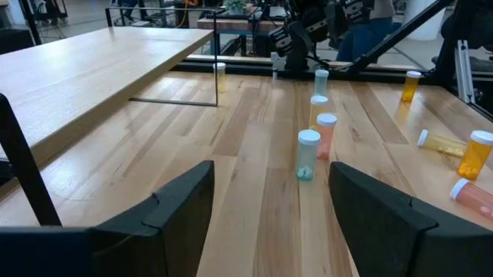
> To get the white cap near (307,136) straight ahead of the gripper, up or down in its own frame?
down
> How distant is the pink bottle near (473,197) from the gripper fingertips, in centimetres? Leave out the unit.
32.2
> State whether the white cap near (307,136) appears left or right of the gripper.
right
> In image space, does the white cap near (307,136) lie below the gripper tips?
no
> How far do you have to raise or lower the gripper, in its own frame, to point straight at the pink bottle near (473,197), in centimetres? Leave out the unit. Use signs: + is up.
-12.6
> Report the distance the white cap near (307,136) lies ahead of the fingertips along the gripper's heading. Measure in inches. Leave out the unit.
8.3
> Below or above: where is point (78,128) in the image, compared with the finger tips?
above
